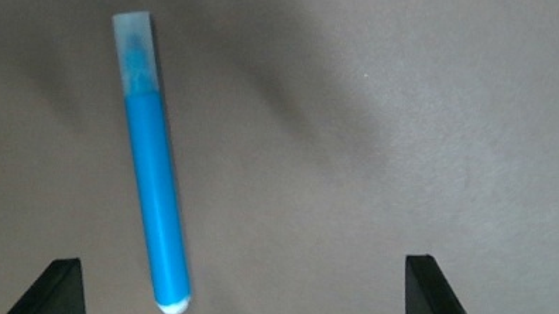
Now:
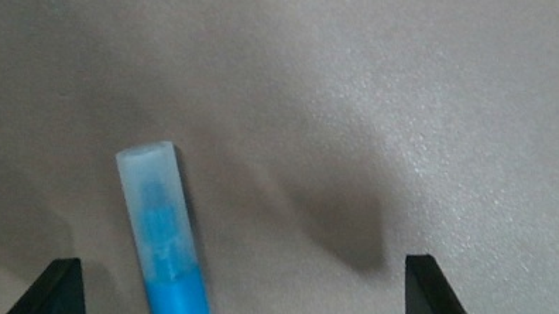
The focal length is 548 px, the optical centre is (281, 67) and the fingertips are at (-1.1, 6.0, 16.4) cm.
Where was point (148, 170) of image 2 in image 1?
[131, 26]
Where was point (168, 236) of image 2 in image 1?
[139, 68]
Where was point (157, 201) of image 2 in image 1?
[135, 46]
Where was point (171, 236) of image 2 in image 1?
[141, 68]
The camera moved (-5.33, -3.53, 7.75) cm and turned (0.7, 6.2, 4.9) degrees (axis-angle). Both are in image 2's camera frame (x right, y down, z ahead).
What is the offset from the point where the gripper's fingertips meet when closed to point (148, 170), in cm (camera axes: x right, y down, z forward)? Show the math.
Same point in image 1: (131, 26)
Lens distortion: small
With the camera's turn undone = (131, 26) rotated by (-0.7, -6.2, -4.9) degrees = (62, 47)
Shift in y = 47 - 170 = -123 px
Pixels from centre = 47 - 67 = -20 px
Depth = (focal length * move down - pixels from centre * move ahead) / shift = (548 * (-3.53) - (-20) * 7.75) / (-123) = (-1934.44 - (-155)) / (-123) = -1779.44 / (-123) = 14.5 cm
Right of the camera = (x - centre x) * depth / focal length = (148 - 281) * 14.5 / 548 = -3.5 cm
Down from the camera = (y - centre y) * depth / focal length = (170 - 67) * 14.5 / 548 = 2.7 cm
Offset = (right, down, depth) - fingertips = (-3.5, 2.7, 14.5) - (-1.1, 6.0, 16.4) = (-2.4, -3.3, -1.9) cm
Between the fingers? no
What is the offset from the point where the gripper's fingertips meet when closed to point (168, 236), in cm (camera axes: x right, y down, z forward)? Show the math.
Same point in image 1: (139, 68)
Lens distortion: small
With the camera's turn undone = (139, 68) rotated by (-0.7, -6.2, -4.9) degrees = (75, 90)
Shift in y = 90 - 236 = -146 px
Pixels from centre = 90 - 67 = 23 px
Depth = (focal length * move down - pixels from centre * move ahead) / shift = (548 * (-3.53) - 23 * 7.75) / (-146) = (-1934.44 - 178.25) / (-146) = -2112.69 / (-146) = 14.5 cm
Right of the camera = (x - centre x) * depth / focal length = (168 - 281) * 14.5 / 548 = -3.0 cm
Down from the camera = (y - centre y) * depth / focal length = (236 - 67) * 14.5 / 548 = 4.5 cm
Offset = (right, down, depth) - fingertips = (-3.0, 4.5, 14.5) - (-1.1, 6.0, 16.4) = (-1.9, -1.5, -1.9) cm
Between the fingers? maybe
